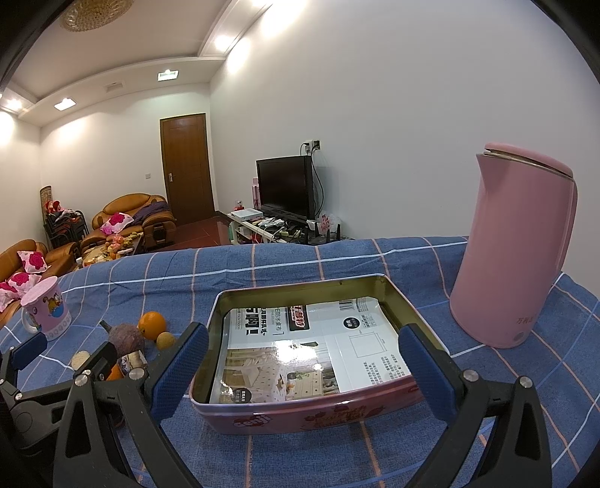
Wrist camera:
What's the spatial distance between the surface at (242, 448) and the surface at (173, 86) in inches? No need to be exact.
Approximately 196 inches

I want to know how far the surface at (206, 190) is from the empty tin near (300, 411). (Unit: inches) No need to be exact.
Approximately 181 inches

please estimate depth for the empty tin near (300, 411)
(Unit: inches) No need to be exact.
Approximately 5 inches

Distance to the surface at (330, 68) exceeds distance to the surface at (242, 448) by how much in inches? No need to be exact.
Approximately 41 inches

